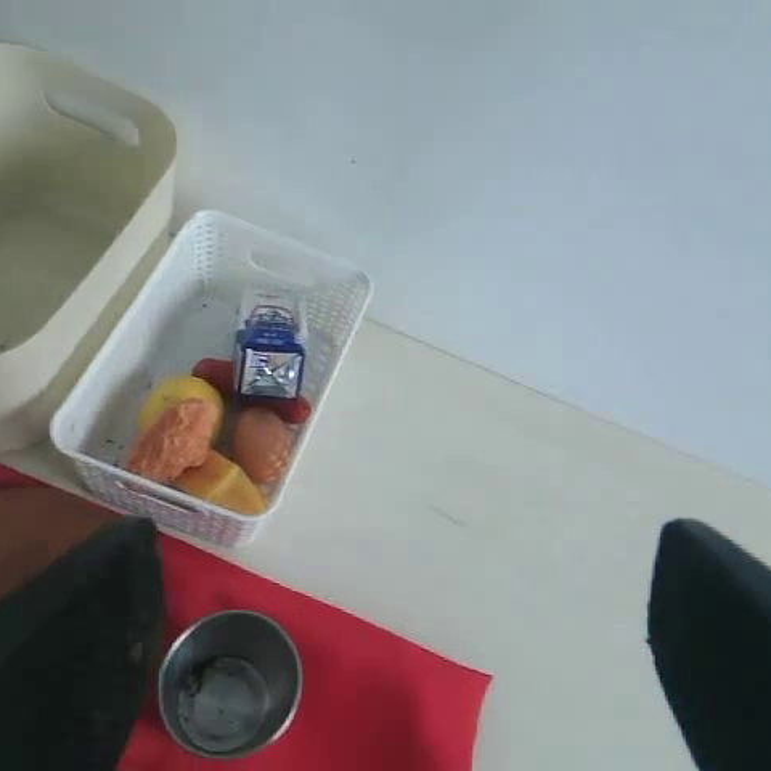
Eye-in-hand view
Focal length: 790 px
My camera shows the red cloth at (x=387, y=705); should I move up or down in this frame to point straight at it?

Down.

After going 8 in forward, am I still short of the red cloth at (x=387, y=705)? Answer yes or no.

Yes.

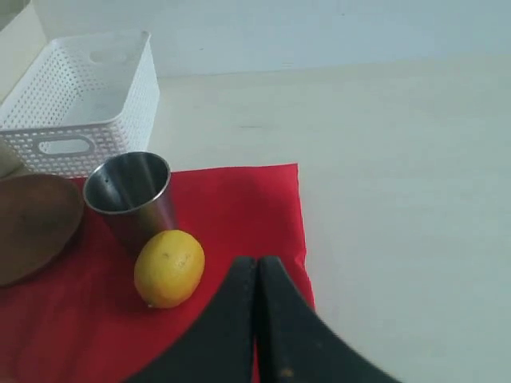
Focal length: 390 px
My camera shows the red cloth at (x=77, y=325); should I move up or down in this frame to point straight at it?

Down.

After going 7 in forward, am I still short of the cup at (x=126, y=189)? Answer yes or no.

Yes.

